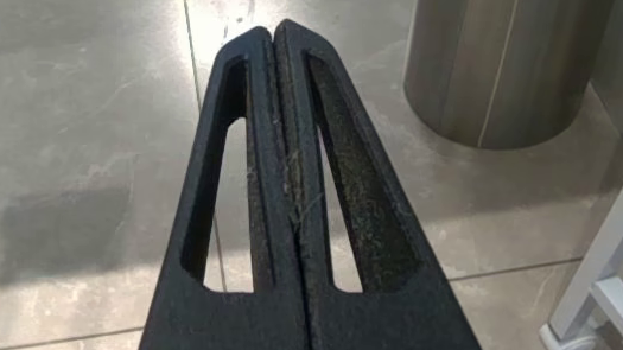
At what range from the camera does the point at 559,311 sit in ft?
2.384

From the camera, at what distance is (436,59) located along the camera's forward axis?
87.6cm

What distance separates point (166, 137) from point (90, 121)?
4.02 inches

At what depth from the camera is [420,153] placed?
906mm

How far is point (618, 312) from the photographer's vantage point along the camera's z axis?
644 mm

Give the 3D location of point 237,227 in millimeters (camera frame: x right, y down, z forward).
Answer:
(-84, 57, 846)

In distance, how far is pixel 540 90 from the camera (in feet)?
2.840

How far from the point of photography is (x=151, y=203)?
86.6cm

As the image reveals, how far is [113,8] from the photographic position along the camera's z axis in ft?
3.405

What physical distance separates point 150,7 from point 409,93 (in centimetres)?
38.4

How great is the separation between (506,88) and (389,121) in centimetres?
14.7

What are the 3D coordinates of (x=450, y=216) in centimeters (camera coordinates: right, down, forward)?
(14.5, 4.3, 85.9)

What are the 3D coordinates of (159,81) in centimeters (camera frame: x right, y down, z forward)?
(-19.8, -11.9, 96.5)

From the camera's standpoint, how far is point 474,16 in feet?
2.624

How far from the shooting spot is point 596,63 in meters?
0.944
